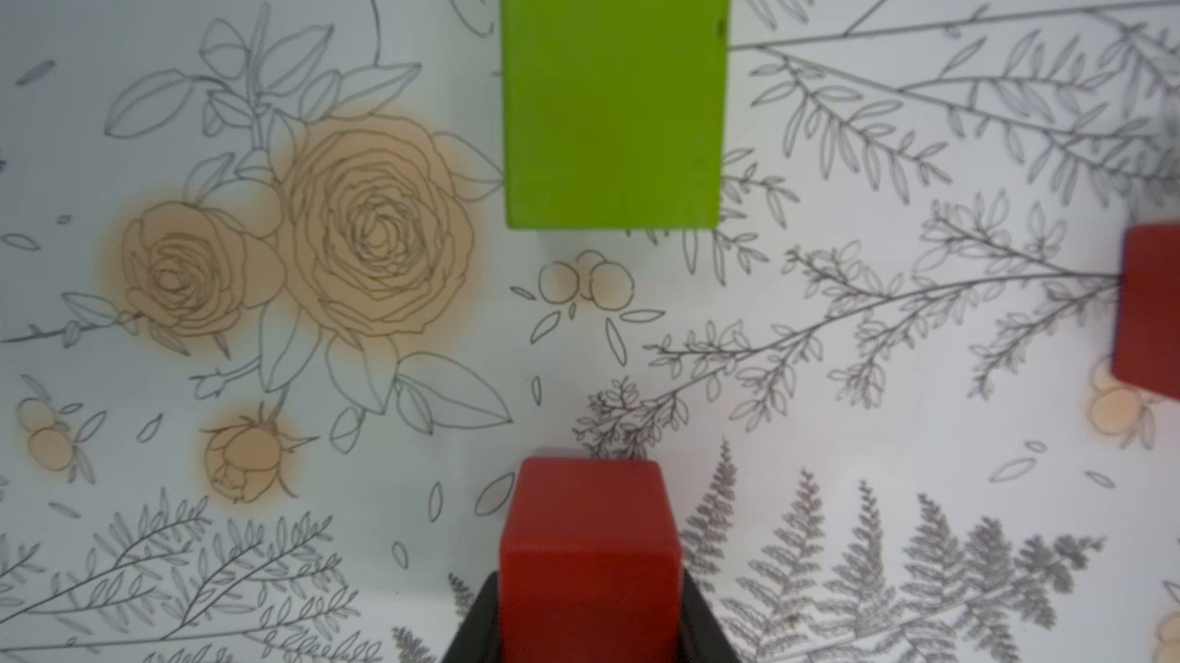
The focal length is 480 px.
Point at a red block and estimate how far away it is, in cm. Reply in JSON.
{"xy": [589, 597], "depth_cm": 7.7}
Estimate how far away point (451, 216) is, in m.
0.095
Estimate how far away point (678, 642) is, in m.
0.079
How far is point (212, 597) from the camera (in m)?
0.114
